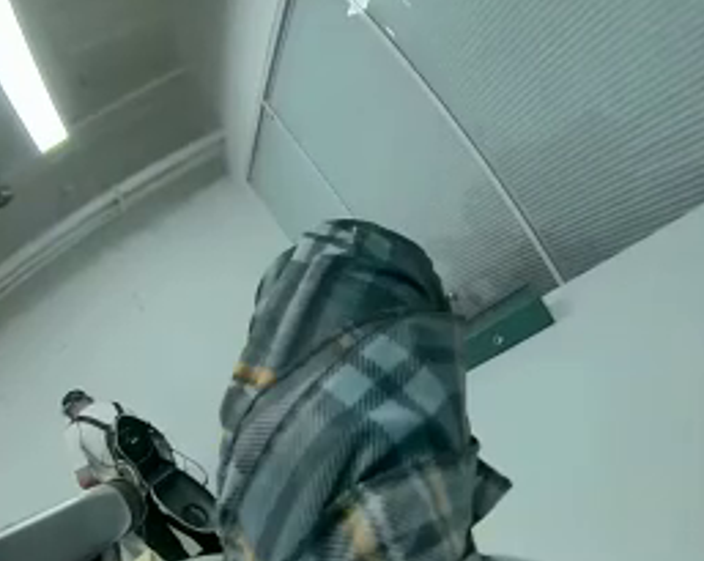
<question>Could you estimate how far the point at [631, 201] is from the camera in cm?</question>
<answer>110.9 centimetres</answer>
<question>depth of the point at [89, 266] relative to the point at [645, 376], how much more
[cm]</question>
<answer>238.6 centimetres</answer>
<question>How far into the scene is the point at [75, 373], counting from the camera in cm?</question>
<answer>261.9 centimetres</answer>
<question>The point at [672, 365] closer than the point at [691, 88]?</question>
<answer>yes</answer>
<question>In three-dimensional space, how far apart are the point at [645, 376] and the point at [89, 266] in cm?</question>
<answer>333.3 centimetres</answer>
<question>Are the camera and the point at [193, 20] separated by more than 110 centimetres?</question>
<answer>yes</answer>
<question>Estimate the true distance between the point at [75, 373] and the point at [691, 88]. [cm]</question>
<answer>352.9 centimetres</answer>
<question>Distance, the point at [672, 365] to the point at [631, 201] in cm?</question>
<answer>89.9 centimetres</answer>
